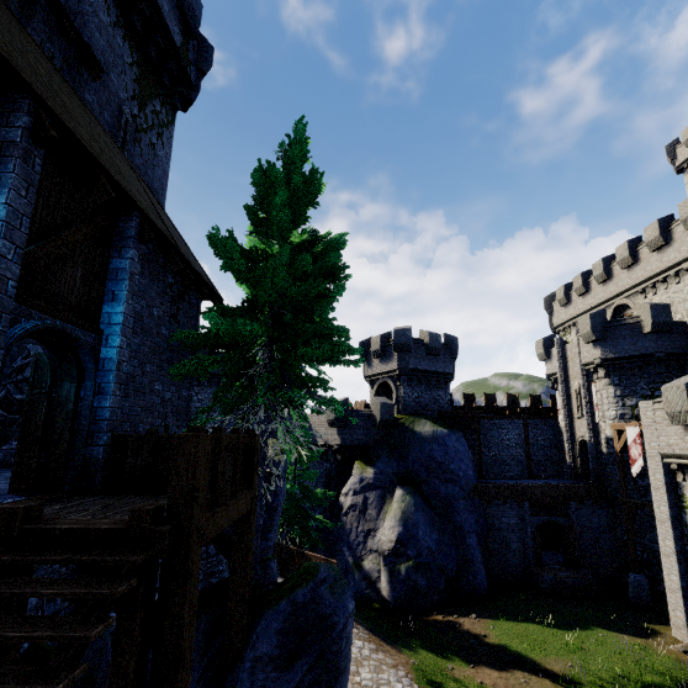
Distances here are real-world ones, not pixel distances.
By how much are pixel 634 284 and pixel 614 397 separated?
932 centimetres

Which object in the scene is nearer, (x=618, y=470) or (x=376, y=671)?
(x=376, y=671)

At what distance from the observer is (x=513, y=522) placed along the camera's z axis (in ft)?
83.7

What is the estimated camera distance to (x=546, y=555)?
27323 millimetres

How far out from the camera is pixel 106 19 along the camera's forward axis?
43.9ft

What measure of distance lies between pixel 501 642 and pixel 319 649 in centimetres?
1428

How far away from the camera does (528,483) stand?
26.6m

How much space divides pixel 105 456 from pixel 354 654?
1378cm

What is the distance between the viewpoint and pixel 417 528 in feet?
75.3

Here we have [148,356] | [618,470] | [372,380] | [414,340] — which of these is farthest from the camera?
[372,380]

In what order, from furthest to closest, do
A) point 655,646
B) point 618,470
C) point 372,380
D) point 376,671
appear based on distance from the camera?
point 372,380 > point 618,470 > point 655,646 > point 376,671

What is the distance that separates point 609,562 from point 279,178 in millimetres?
30000

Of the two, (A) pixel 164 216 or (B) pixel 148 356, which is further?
(A) pixel 164 216

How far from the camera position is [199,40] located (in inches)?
767

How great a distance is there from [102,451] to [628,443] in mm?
25647

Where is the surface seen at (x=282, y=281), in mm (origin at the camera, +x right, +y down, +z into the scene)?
(-1601, -1639, 10467)

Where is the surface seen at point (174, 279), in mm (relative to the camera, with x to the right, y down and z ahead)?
(-4942, -1887, 11663)

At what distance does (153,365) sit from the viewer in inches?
412

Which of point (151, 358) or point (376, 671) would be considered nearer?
point (151, 358)

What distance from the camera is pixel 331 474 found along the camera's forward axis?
30466mm

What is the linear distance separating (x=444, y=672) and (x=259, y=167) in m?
19.8

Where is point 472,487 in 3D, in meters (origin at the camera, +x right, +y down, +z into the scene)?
(8.59, 9.56, 25.94)

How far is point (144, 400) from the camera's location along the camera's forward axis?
32.9 feet
